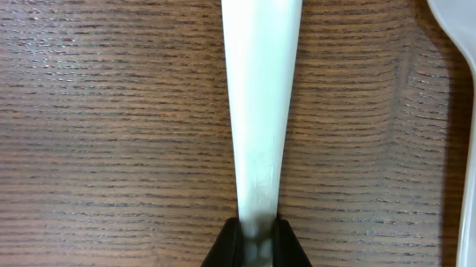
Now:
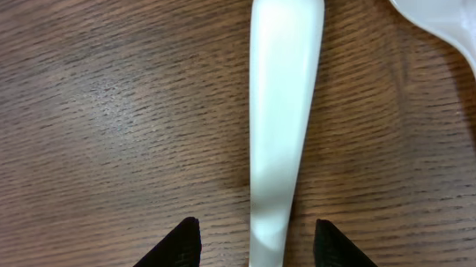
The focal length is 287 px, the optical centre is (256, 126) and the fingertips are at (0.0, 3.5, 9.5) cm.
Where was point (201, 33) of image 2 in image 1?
out of view
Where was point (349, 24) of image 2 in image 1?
[371, 2]
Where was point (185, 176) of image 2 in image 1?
[127, 128]
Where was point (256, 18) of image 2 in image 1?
out of view
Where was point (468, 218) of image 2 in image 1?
[415, 235]
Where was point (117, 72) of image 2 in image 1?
out of view
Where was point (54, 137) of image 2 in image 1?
out of view
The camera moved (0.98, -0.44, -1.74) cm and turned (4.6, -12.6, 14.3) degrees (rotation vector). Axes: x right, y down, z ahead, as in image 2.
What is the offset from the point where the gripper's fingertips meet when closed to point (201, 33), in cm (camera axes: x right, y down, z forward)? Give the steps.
In image 1: out of view, so can't triangulate
Depth: about 9.8 cm
Right of the camera = (x - centre x) * depth / focal length = (201 - 256) * 9.8 / 287 = -1.9 cm
Down from the camera = (y - centre y) * depth / focal length = (33 - 126) * 9.8 / 287 = -3.2 cm
Offset = (right, down, depth) - fingertips = (-1.9, -3.2, 9.8) - (0.0, 3.5, 9.5) = (-1.9, -6.7, 0.3) cm
Between the fingers? no
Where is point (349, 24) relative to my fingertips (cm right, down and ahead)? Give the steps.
In image 1: (371, 2)
Lens distortion: small
With the camera's turn undone = (371, 2) rotated by (-4.6, 12.6, -14.3) degrees = (410, -17)
Disparity in x = 410 - 349 = 61 px
Pixels from centre = 410 - 256 = 154 px
Depth = (focal length * move right - pixels from centre * move ahead) / disparity = (287 * 0.98 - 154 * (-1.74)) / 61 = (281.26 - (-267.96)) / 61 = 549.22 / 61 = 9.0 cm
Right of the camera = (x - centre x) * depth / focal length = (349 - 256) * 9.0 / 287 = 2.9 cm
Down from the camera = (y - centre y) * depth / focal length = (24 - 126) * 9.0 / 287 = -3.2 cm
Offset = (right, down, depth) - fingertips = (2.9, -3.2, 9.0) - (0.0, 3.5, 9.5) = (2.9, -6.7, -0.5) cm
Between the fingers? no
